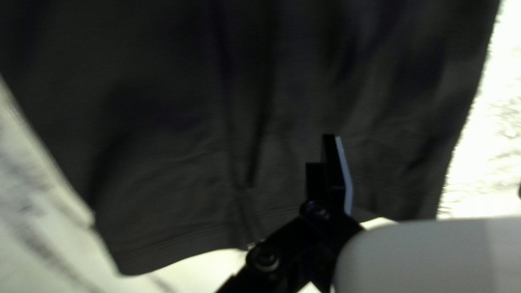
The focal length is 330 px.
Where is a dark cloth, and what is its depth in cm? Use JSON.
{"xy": [183, 79], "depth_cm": 16.2}
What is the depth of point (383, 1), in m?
0.155
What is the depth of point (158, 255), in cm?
21.4
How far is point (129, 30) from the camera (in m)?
0.148
